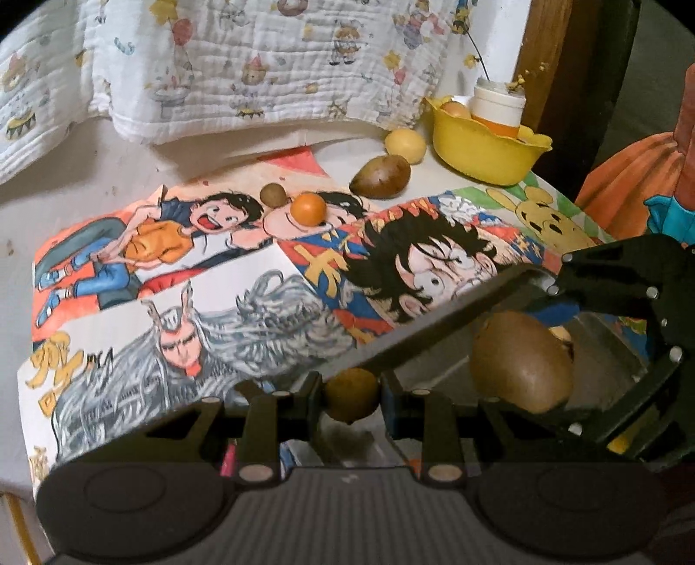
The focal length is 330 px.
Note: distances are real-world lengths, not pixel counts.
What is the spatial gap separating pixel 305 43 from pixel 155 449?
37.9cm

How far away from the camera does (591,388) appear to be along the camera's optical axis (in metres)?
0.214

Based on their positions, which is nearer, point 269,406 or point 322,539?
point 322,539

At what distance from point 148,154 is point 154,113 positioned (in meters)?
0.093

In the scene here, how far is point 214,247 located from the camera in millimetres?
275

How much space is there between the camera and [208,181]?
1.095 feet

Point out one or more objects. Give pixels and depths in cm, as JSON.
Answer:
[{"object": "small brown fruit", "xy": [351, 394], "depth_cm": 14.4}, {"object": "metal tray", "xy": [607, 370], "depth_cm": 22.8}, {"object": "cartoon poster", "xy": [217, 283], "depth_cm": 24.0}]

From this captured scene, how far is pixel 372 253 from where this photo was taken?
0.297 meters

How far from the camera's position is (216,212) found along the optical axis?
0.311m

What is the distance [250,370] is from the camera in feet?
0.642

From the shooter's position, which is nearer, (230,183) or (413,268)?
(413,268)

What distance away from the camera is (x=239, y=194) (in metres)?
0.339

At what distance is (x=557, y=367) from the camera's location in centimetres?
12.8

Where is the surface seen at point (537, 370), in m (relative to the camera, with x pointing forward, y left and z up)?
(0.128, -0.086, -0.032)

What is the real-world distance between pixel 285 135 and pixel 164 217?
173 millimetres

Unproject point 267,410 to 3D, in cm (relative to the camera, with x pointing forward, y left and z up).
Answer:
(9.3, 2.6, -3.4)

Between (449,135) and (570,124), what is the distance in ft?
1.267

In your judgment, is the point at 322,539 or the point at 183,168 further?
the point at 183,168
